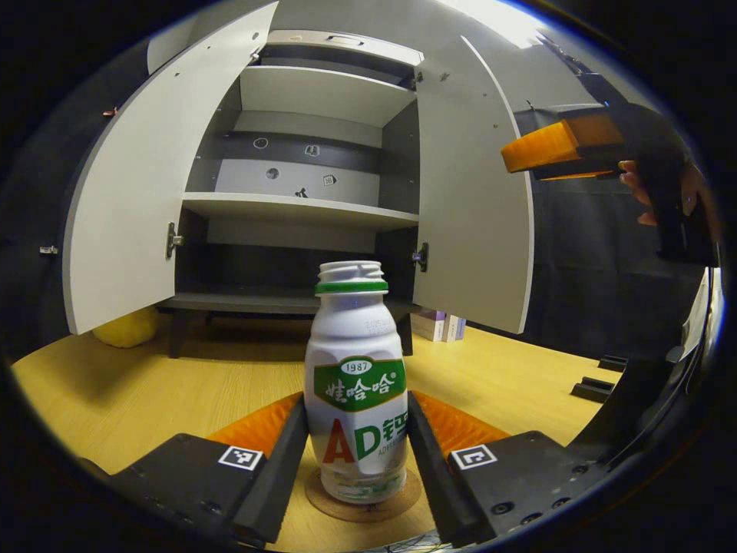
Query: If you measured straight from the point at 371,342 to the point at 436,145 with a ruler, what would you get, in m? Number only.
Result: 0.498
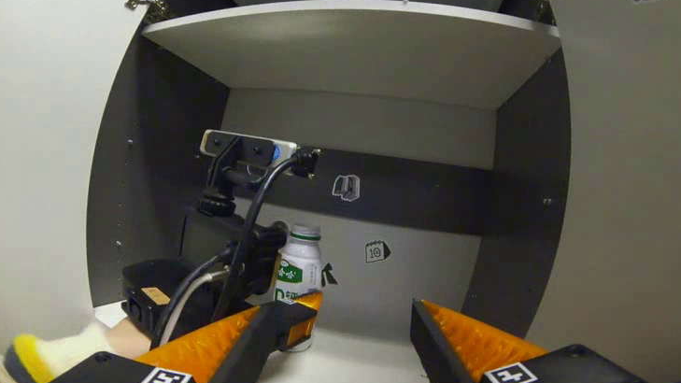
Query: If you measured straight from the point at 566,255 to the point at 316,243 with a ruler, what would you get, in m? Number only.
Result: 0.277
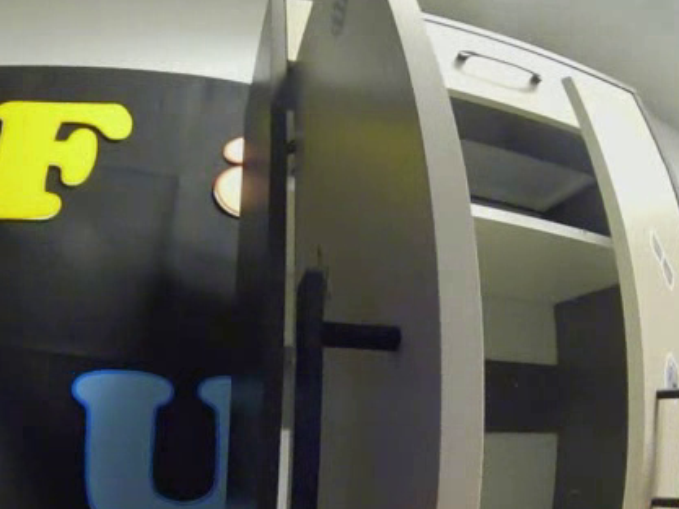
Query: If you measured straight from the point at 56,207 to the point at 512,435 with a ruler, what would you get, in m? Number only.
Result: 0.830
